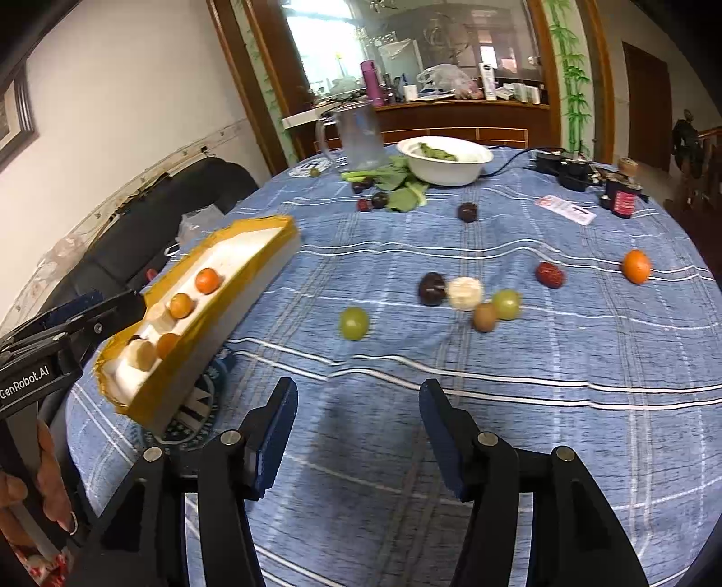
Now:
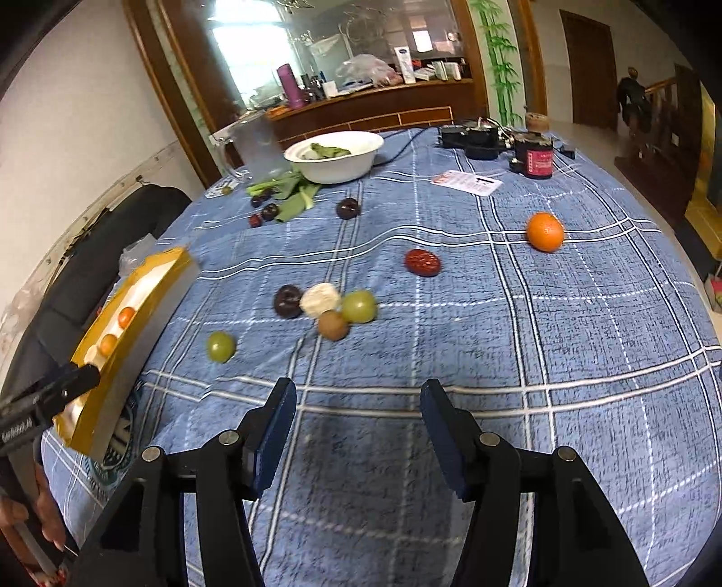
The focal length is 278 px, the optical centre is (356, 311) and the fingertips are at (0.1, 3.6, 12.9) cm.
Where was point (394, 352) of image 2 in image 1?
[539, 349]
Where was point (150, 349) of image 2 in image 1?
[241, 315]
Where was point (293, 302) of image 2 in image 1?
[441, 290]
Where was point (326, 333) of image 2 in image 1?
[479, 325]
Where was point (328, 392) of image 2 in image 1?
[484, 379]
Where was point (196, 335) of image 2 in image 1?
[310, 308]
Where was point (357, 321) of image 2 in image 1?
[502, 318]
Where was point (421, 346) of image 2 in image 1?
[560, 346]
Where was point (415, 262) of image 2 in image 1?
[547, 274]
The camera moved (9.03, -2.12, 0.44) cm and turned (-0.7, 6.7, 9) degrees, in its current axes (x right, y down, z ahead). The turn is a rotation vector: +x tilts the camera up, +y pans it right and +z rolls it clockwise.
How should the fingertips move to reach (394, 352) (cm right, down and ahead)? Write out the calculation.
Match in image 1: (539, 349)
Lens distortion: too large to triangulate
Depth by eye ≈ 18.1 cm
Right of the camera = (x - centre x) * depth / focal length = (394 - 356) * 18.1 / 278 = 2.5 cm
Down from the camera = (y - centre y) * depth / focal length = (352 - 311) * 18.1 / 278 = 2.7 cm
Offset = (right, down, depth) - fingertips = (2.5, 2.7, 18.1) - (0.1, 3.6, 12.9) = (2.4, -0.9, 5.2) cm
If I closed now, would that point be between the fingertips? no
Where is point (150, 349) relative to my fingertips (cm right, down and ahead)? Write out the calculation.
Match in image 1: (241, 315)
Lens distortion: too large to triangulate
Depth by eye ≈ 24.8 cm
Right of the camera ≈ -23.4 cm
Down from the camera ≈ 4.3 cm
Offset = (right, down, depth) - fingertips = (-23.4, 4.3, 24.8) - (0.1, 3.6, 12.9) = (-23.5, 0.7, 11.9) cm
If I closed now, would that point be between the fingertips? no
